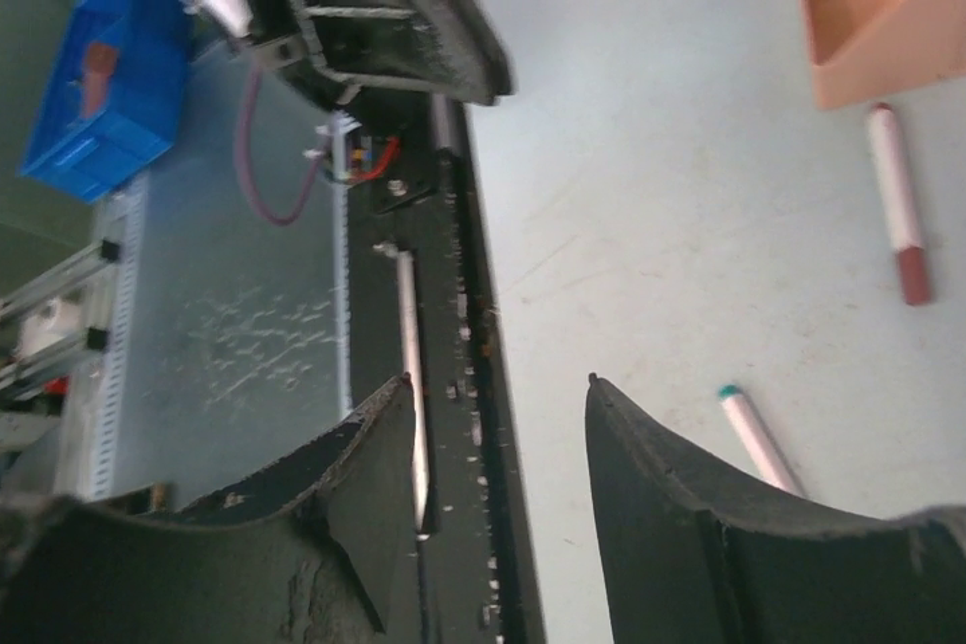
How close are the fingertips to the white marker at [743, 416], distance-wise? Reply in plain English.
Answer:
The white marker at [743, 416] lies roughly 230 mm from the fingertips.
